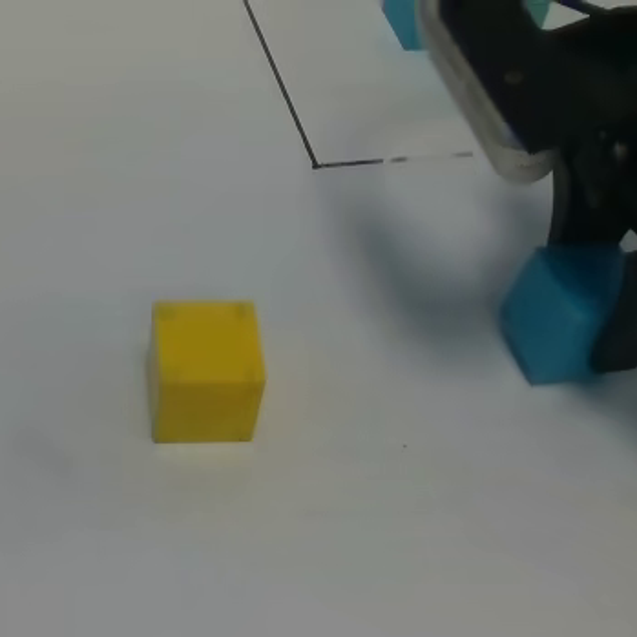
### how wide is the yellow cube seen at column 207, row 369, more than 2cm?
Yes.

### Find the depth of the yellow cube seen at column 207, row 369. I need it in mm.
About 412mm from the camera.

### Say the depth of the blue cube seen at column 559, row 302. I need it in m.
The depth is 0.450m.

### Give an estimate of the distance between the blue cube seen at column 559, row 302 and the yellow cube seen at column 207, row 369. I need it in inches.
That's roughly 5.9in.

